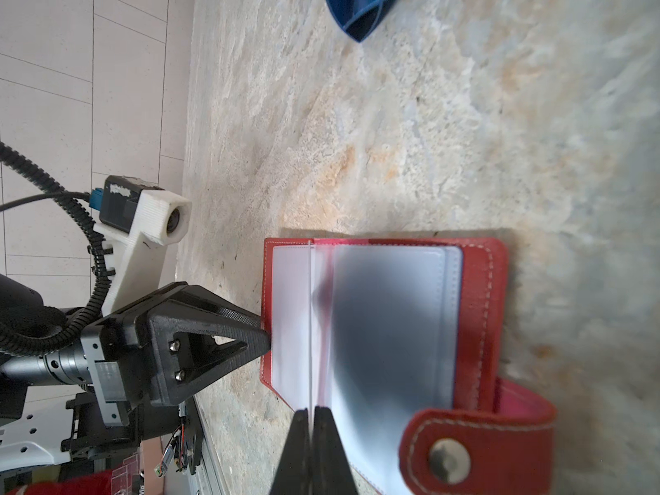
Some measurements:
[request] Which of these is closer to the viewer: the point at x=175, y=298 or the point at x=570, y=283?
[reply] point at x=570, y=283
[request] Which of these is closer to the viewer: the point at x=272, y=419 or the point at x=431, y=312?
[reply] point at x=431, y=312
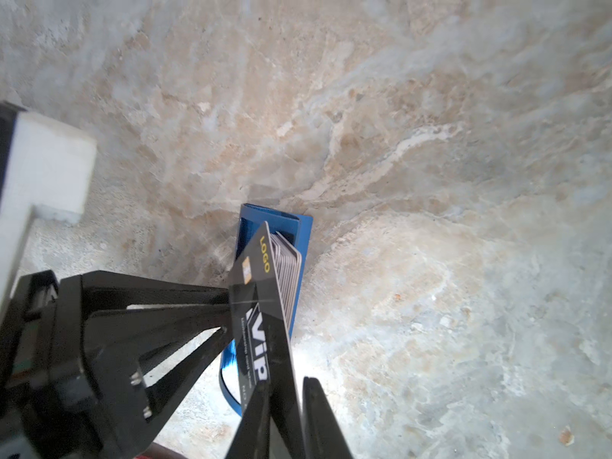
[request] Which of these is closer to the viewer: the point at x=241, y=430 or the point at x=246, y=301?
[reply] point at x=241, y=430
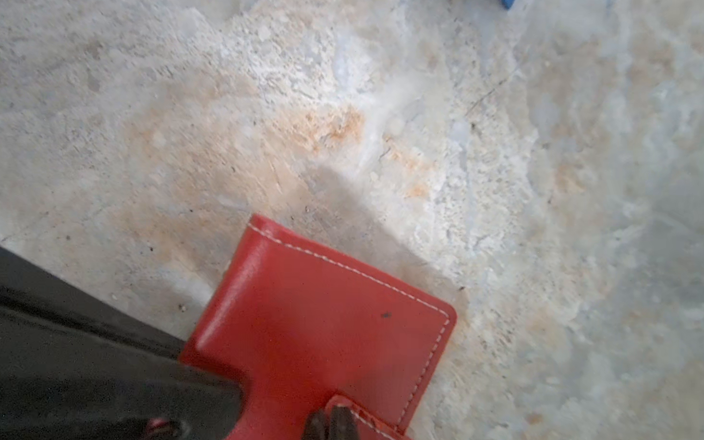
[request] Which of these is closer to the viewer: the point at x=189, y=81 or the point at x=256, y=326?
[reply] point at x=256, y=326
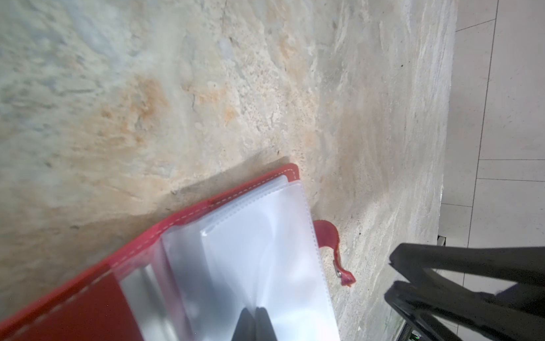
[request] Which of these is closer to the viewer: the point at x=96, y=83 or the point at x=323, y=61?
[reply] point at x=96, y=83
